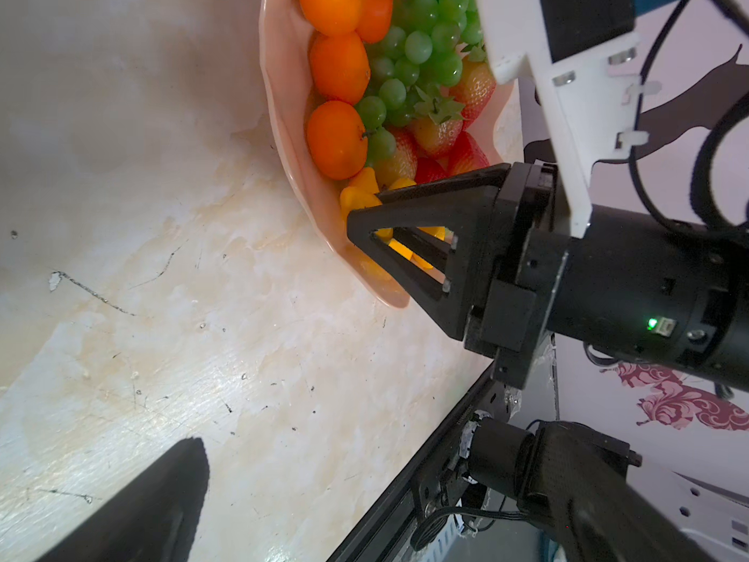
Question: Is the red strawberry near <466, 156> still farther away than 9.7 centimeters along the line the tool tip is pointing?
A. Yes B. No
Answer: A

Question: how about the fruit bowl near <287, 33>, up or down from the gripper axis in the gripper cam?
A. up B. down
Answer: A

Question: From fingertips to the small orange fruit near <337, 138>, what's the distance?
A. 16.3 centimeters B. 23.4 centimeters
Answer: A

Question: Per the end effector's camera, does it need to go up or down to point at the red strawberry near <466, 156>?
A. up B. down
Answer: A

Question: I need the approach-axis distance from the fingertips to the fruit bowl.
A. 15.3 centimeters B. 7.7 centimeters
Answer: A

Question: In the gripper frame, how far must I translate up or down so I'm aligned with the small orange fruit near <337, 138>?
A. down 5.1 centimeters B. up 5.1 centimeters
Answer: B

